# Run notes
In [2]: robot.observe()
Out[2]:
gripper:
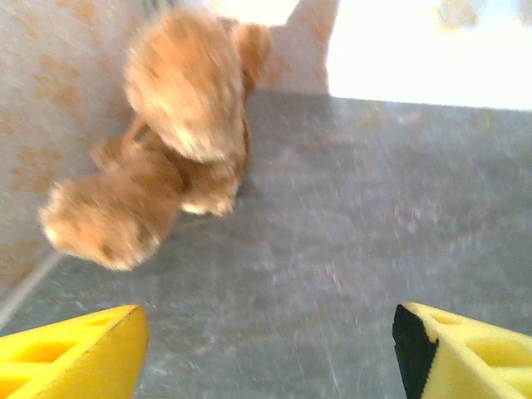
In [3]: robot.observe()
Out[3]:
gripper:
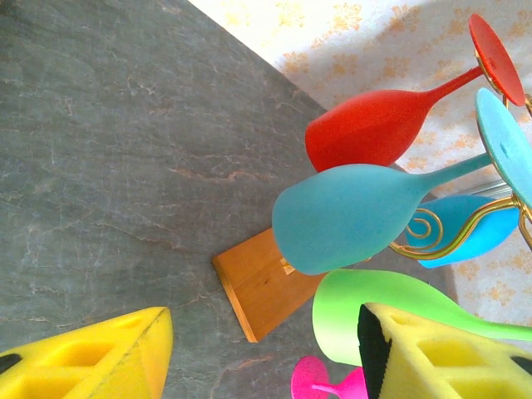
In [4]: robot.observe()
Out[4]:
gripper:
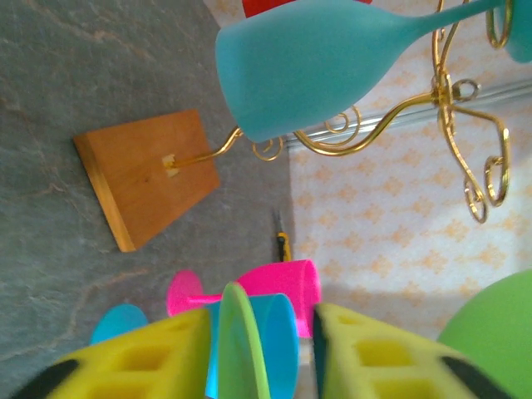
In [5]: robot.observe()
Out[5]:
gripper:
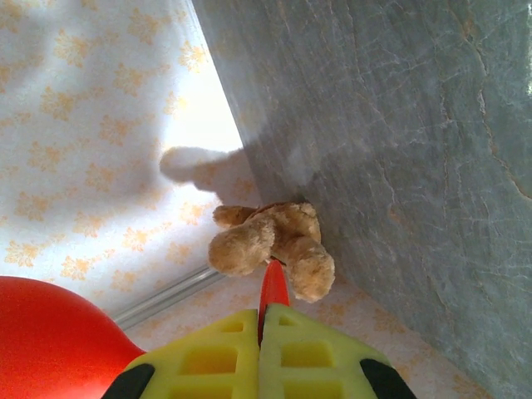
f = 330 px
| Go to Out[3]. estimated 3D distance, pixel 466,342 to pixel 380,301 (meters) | 0.19 |
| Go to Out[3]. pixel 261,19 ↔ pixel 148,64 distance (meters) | 0.23 |
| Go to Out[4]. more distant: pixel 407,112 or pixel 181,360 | pixel 407,112 |
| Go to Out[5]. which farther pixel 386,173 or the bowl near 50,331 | pixel 386,173 |
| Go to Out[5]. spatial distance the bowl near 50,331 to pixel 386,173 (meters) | 0.28 |
